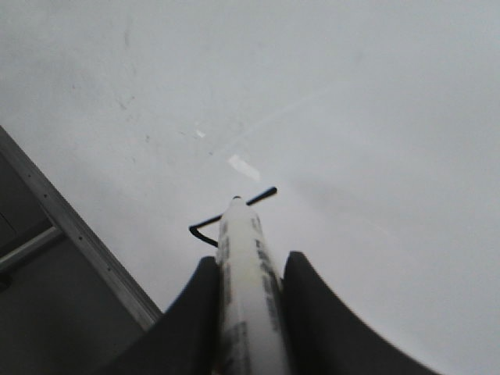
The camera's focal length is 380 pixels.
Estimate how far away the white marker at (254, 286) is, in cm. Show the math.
Physical span ≈ 1.4 cm
Edge pixels: (220, 286), (278, 286)
Apparent span = 278 - 220 = 58 px
Distance = focal length × physical span / apparent span = 380 × 1.4 / 58 = 9.2 cm
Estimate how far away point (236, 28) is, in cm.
24.6
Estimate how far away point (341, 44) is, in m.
0.209
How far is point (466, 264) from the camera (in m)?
0.169
